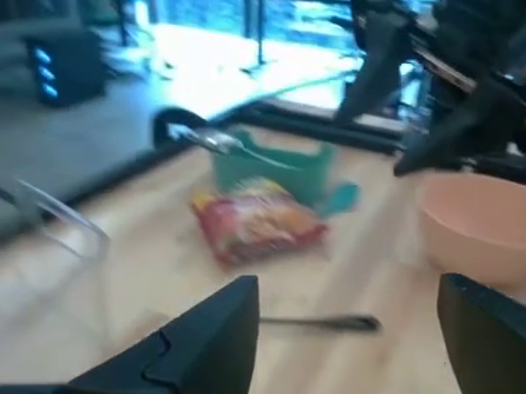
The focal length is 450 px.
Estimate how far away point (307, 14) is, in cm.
497.0
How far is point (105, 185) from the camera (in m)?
0.575
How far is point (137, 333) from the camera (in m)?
0.369
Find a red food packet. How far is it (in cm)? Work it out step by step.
Location: (255, 224)
Endpoints: (204, 233), (306, 207)
Size in pixels = √((306 - 204)² + (233 - 207)²) = 105 px
Real size ≈ 11.2 cm
Distance = focal length · real size / size in pixels = 450 · 11.2 / 105 = 48.0 cm
